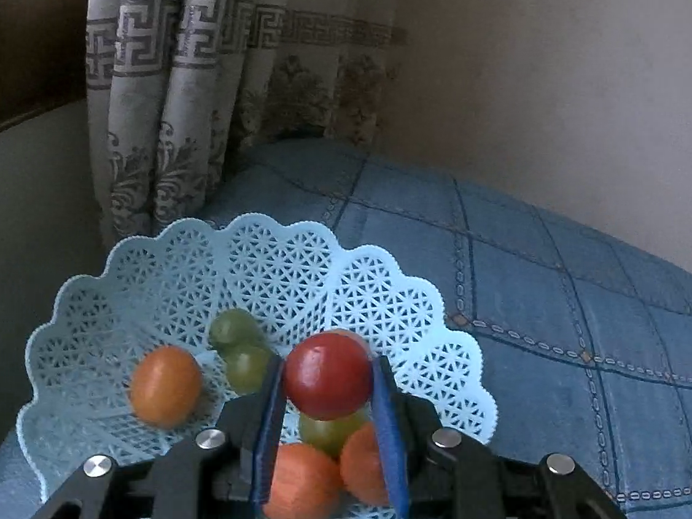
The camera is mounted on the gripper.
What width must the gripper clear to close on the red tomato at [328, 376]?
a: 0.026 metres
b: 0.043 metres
a
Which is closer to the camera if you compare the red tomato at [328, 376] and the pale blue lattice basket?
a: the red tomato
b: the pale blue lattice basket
a
